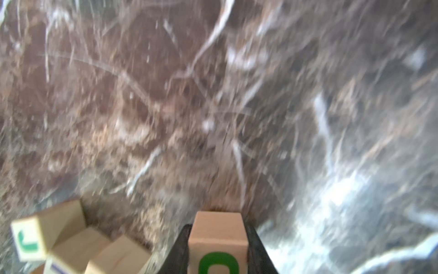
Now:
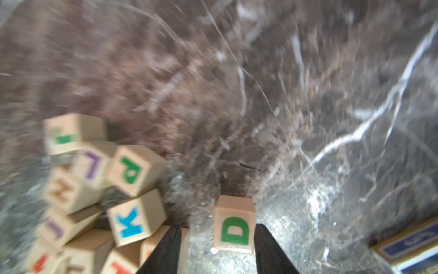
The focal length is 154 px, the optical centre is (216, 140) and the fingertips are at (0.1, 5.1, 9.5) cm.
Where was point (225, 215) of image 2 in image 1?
out of view
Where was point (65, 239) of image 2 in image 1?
out of view
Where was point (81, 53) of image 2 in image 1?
[47, 122]
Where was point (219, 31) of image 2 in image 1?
[203, 89]
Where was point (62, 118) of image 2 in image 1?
[25, 222]
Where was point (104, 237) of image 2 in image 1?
out of view
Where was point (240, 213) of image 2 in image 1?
out of view
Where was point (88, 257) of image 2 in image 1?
out of view
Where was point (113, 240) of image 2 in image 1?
out of view
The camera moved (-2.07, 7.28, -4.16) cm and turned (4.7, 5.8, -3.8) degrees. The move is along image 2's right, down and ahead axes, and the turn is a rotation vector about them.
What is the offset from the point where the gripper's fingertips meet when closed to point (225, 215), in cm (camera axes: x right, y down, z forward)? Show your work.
In image 1: out of view, so can't triangulate
Depth ≈ 11.4 cm
Right of the camera ≈ 0.6 cm
Down from the camera ≈ 5.2 cm
From the fingertips = (right, down, depth) − fingertips = (0.6, 5.2, 11.4) − (0.1, 5.1, 9.5) = (0.5, 0.1, 1.9) cm
Between the fingers? no
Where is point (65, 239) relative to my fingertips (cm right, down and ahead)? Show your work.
In image 1: out of view, so can't triangulate
Depth ≈ 13.2 cm
Right of the camera ≈ -13.1 cm
Down from the camera ≈ 7.9 cm
From the fingertips = (right, down, depth) − fingertips = (-13.1, 7.9, 13.2) − (0.1, 5.1, 9.5) = (-13.2, 2.8, 3.7) cm
Between the fingers? no
